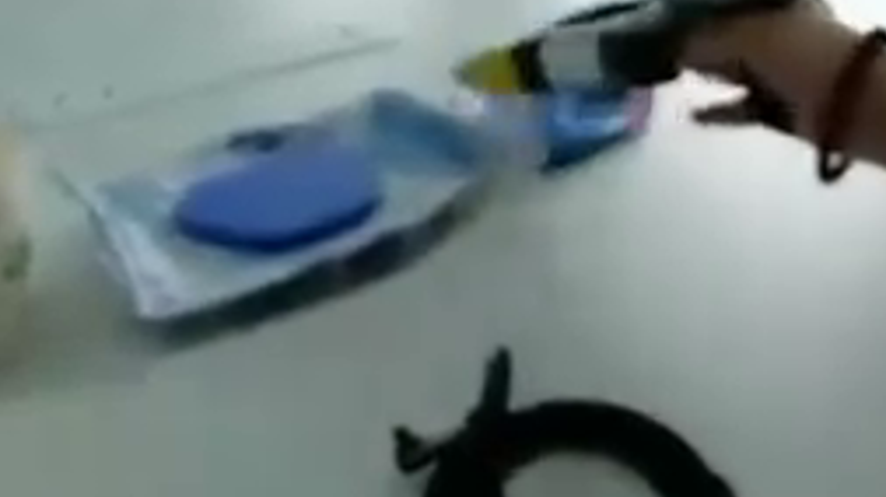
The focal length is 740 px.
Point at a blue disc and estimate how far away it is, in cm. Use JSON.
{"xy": [302, 194], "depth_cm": 35.9}
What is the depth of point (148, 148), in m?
0.415
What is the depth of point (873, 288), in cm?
33.6
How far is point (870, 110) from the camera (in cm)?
23.2
